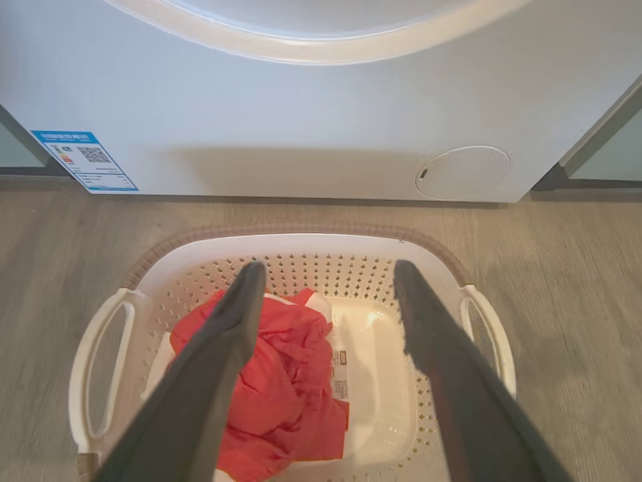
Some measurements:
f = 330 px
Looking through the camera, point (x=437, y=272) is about 29.2 centimeters away.
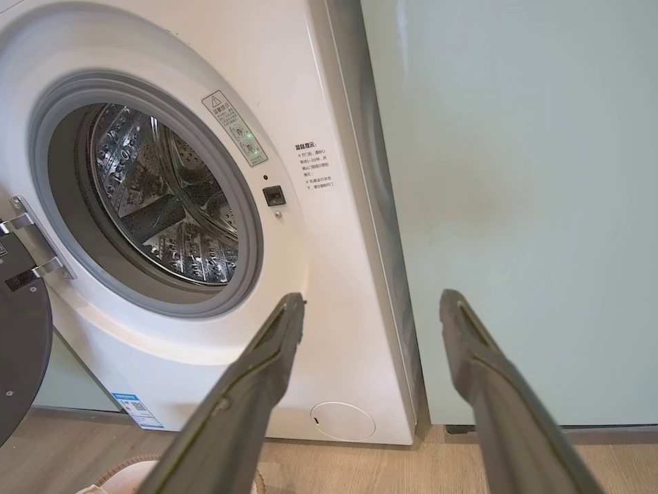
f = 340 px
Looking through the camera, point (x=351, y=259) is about 38.8 centimeters away.
